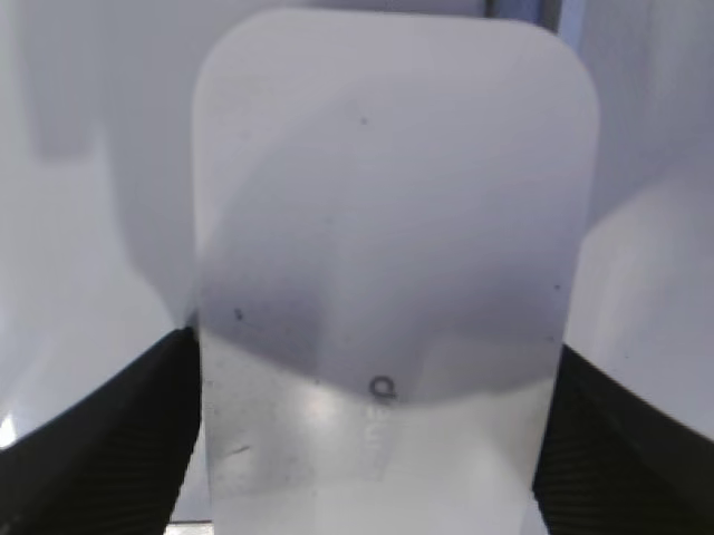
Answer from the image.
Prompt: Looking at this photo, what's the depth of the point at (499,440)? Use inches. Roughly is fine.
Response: 4 in

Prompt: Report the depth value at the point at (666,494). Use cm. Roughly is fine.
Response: 7 cm

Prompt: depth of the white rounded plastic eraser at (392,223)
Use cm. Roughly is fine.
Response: 9 cm

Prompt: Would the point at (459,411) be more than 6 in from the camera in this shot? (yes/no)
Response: no

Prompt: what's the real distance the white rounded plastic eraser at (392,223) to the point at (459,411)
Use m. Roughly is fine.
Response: 0.04 m

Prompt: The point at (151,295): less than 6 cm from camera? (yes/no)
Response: no

